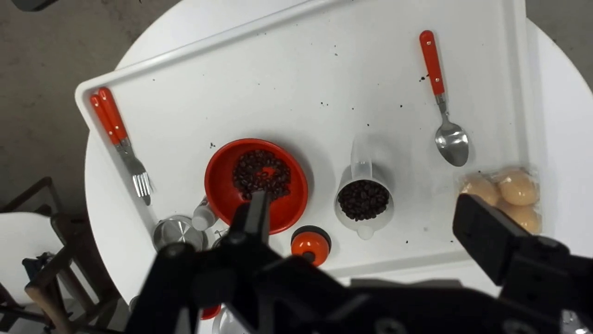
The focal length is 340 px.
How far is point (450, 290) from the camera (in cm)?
9.7
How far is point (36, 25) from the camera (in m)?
1.429
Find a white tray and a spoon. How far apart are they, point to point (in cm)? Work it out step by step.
White tray: at (258, 82), depth ≈ 51.8 cm
Spoon: at (451, 140), depth ≈ 48.7 cm
Difference in the image plane ≈ 29.5 cm
Depth difference = 51.8 − 48.7 = 3.1 cm
Distance = √(difference in the image plane² + depth difference²) = √(29.5² + 3.1²) = 29.7 cm
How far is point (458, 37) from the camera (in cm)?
45.1
